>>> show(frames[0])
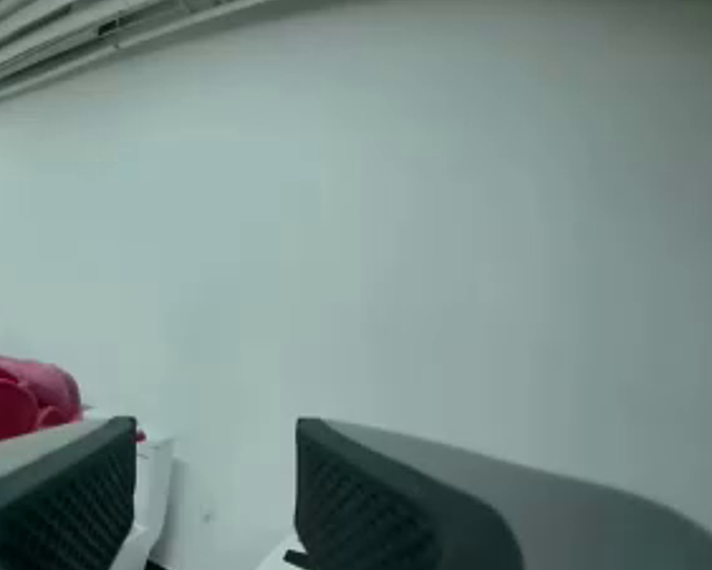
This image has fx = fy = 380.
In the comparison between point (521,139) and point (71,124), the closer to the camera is point (521,139).
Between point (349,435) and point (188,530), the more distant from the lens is point (188,530).
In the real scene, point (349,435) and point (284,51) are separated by 5.6 feet, point to point.
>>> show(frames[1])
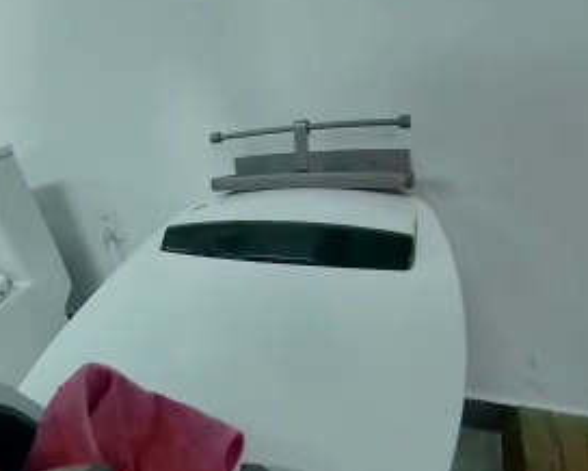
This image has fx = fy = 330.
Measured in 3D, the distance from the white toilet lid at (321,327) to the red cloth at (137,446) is 0.6 feet.
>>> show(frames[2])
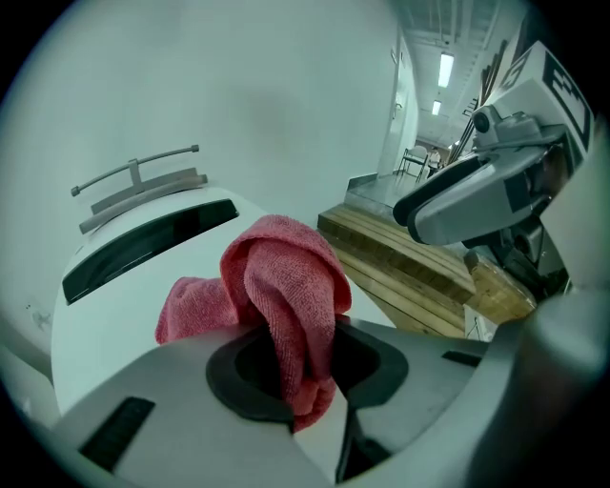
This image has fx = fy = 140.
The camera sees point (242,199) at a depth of 0.9 feet.
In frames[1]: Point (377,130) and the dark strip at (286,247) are 0.9 feet apart.
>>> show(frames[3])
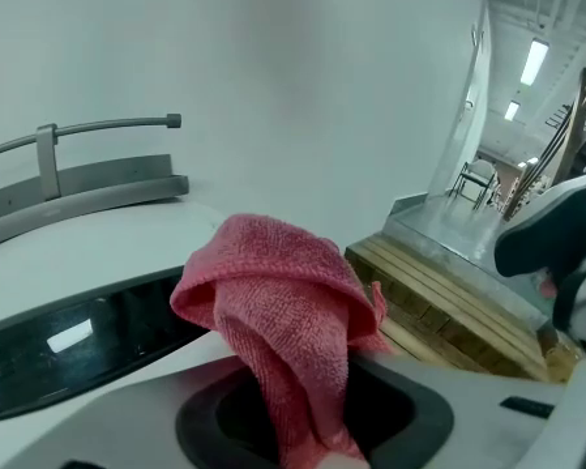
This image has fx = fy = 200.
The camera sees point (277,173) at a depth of 1.4 feet.
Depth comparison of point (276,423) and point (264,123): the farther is point (264,123).
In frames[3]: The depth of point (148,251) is 0.4 feet.
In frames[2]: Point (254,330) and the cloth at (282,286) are 0.1 feet apart.
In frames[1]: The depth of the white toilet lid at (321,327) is 0.9 feet.
